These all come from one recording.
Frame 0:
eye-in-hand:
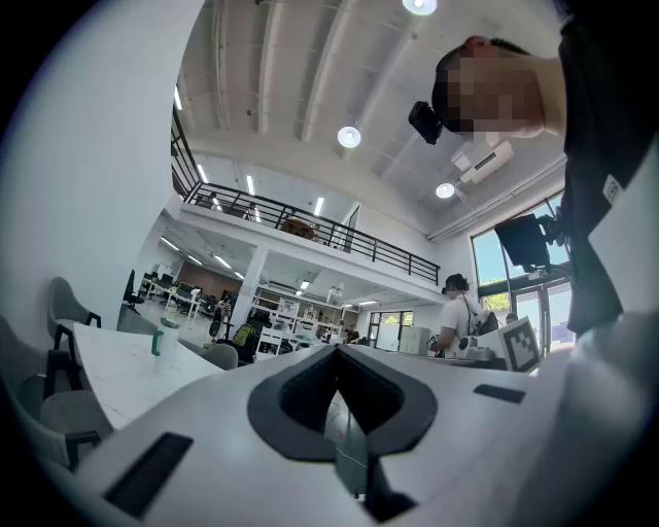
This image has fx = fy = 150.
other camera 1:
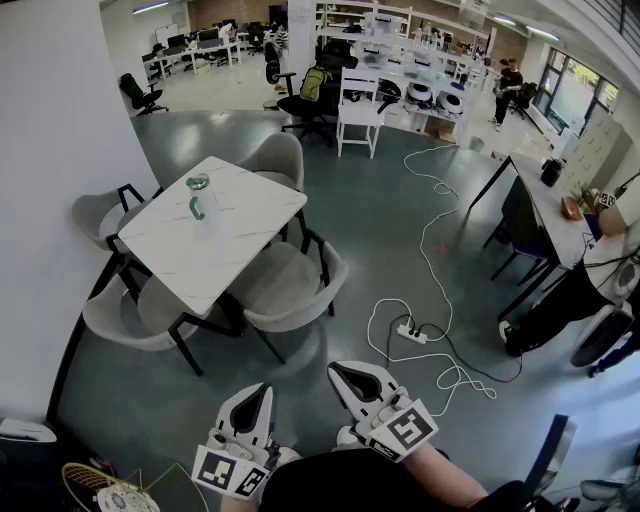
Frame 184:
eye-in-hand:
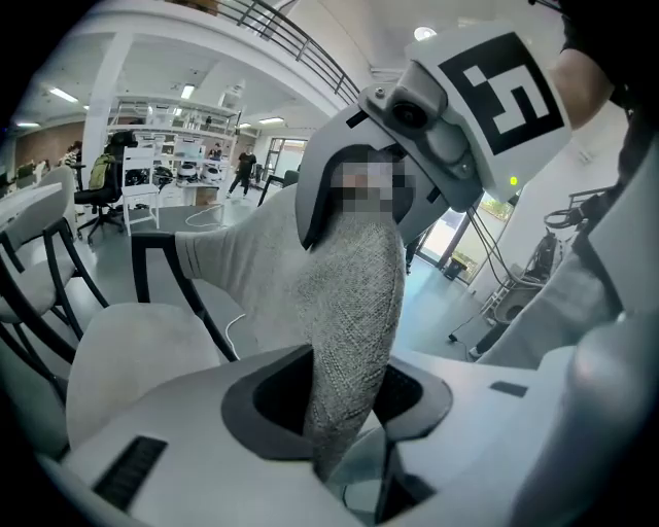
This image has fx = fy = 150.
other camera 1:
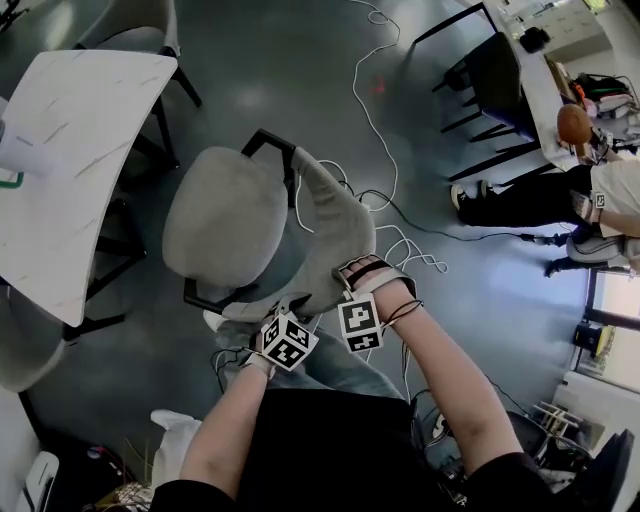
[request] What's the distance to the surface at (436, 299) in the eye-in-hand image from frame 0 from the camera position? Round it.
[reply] That's 386 centimeters.
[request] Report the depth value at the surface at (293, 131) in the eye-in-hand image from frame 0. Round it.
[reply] Approximately 379 centimeters.
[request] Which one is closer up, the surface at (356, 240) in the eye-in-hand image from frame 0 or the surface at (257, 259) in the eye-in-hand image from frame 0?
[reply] It looks like the surface at (257, 259) in the eye-in-hand image from frame 0 is nearer.
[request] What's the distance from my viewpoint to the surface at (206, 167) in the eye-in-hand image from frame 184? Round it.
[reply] 183 centimeters.
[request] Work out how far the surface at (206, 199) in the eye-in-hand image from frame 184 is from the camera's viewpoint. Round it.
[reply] It's about 211 centimeters away.
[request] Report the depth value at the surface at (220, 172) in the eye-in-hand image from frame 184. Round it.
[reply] The surface at (220, 172) in the eye-in-hand image from frame 184 sits about 204 centimeters away.
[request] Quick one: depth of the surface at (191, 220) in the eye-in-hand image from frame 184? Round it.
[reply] 158 centimeters, roughly.
